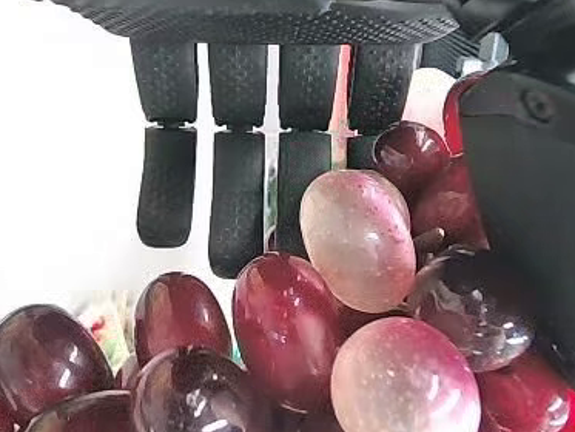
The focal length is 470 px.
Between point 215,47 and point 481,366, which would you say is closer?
point 481,366

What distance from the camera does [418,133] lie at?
0.12 metres

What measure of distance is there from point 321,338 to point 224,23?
0.06 metres

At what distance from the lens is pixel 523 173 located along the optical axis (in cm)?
7.1

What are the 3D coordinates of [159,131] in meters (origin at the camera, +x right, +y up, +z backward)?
(-0.038, 0.025, -0.138)

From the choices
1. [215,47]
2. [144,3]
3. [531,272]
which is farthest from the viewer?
[215,47]

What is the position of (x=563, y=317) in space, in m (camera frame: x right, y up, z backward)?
(0.044, -0.016, -0.078)

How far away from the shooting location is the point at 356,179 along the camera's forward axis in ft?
0.32

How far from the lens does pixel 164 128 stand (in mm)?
138

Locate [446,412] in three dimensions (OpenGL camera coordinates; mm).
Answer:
(23, -28, -71)

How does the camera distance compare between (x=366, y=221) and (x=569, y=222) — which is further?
(x=366, y=221)

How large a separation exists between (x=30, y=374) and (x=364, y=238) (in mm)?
69

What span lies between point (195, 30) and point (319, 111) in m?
0.06

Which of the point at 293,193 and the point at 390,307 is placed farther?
the point at 293,193

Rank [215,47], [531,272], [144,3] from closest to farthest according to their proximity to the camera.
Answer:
[144,3] < [531,272] < [215,47]

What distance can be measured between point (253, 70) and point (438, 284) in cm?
7.7

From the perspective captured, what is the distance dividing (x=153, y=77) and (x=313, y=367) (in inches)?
3.46

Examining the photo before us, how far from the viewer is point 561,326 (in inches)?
3.12

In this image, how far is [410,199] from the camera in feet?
0.38

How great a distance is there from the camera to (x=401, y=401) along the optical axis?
7.1 cm

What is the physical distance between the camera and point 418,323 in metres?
0.08

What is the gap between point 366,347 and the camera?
7.6cm

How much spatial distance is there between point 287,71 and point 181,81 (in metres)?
0.03
